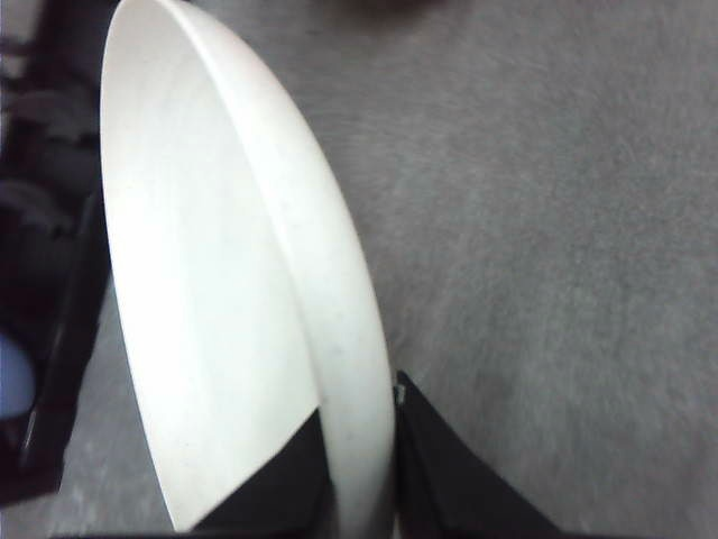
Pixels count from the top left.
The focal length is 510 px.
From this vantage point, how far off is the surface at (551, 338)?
About 7.3 in.
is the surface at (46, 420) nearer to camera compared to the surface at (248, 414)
No.
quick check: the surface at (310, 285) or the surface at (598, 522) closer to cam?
The surface at (310, 285).
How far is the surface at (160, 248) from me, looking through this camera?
About 8.7 in.
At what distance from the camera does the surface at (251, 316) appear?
About 7.3 in.
